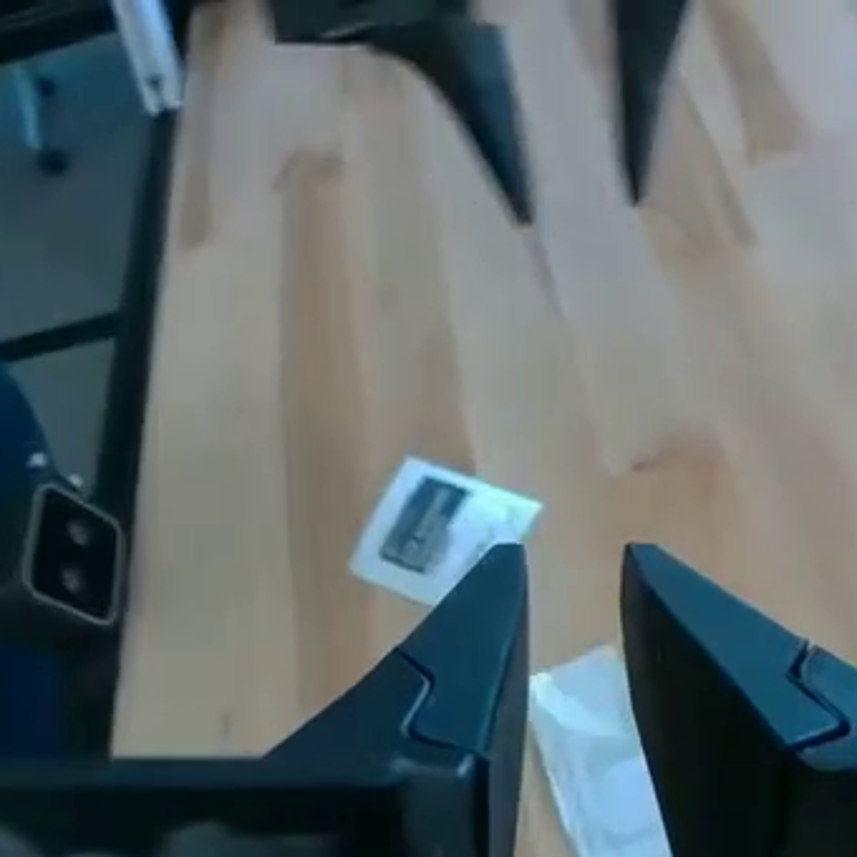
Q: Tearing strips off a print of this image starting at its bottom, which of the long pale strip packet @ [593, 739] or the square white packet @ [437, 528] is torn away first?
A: The long pale strip packet
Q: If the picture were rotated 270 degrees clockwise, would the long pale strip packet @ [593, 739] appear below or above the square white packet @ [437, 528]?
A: Above
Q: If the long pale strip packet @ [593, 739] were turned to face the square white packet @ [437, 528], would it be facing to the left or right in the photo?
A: Left
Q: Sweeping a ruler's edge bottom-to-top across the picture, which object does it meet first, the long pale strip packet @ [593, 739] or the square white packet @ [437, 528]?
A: The long pale strip packet
